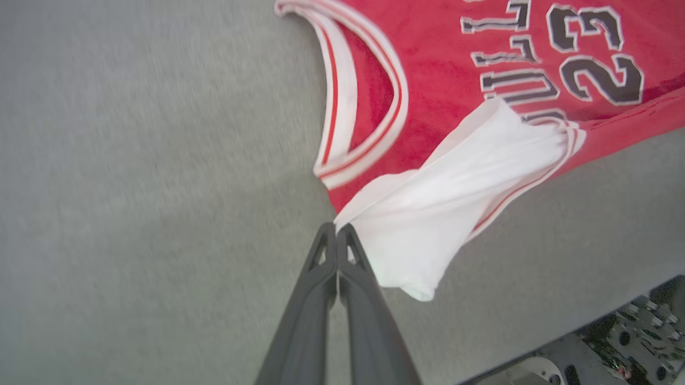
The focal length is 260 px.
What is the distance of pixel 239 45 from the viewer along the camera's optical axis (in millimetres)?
232

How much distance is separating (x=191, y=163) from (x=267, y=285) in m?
0.114

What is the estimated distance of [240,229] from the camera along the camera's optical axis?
19.9 cm

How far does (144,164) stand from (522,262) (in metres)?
0.309

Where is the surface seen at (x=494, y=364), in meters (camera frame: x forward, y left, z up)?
(0.190, -0.114, -0.134)

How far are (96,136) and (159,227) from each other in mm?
109

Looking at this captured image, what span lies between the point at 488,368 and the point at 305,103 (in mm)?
247

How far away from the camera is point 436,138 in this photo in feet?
0.644

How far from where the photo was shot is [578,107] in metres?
0.203

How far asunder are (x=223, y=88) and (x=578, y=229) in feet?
1.007

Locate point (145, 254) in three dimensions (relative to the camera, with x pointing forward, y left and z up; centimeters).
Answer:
(20.1, 15.4, -5.4)

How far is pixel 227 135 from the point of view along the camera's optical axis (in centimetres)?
21.2

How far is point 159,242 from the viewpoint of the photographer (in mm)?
202

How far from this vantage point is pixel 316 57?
8.80 inches

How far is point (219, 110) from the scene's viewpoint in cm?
21.7

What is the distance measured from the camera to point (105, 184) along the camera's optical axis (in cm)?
21.4

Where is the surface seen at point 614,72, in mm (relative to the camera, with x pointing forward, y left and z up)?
(207, -230, 95)

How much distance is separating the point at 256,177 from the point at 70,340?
20.1cm
